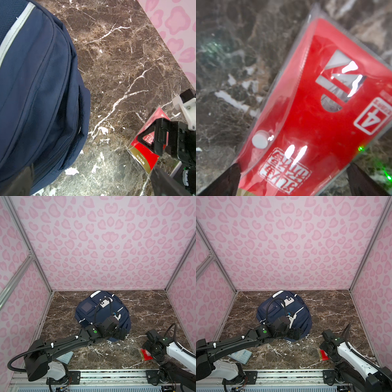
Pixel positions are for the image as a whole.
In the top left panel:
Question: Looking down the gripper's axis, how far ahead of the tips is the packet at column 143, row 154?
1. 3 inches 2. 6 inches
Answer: 2. 6 inches

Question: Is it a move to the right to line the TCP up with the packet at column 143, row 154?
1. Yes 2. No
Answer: 1. Yes

